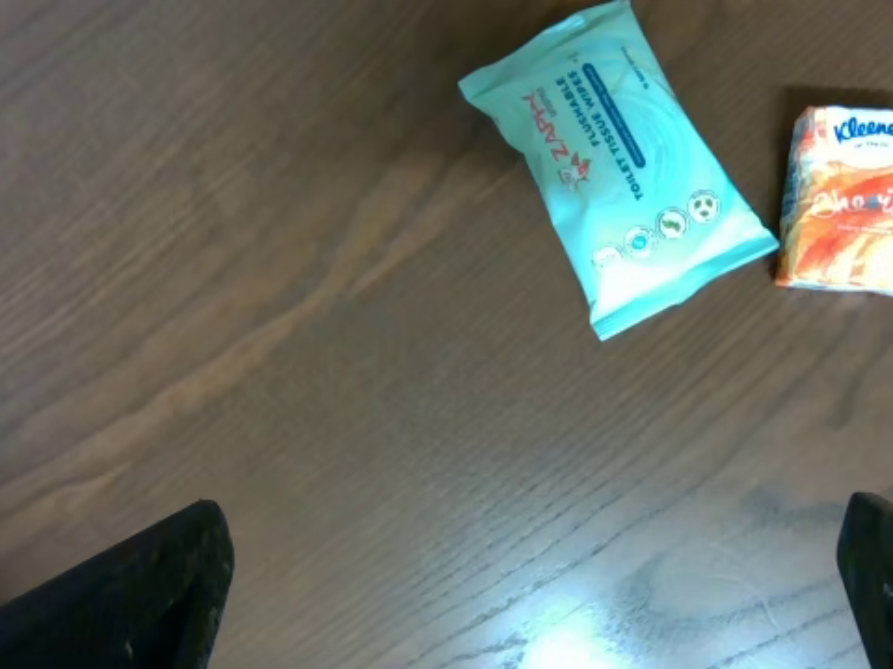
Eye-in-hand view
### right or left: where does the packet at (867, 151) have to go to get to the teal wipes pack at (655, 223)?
Left.

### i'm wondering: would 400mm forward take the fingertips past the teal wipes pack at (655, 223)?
Yes.

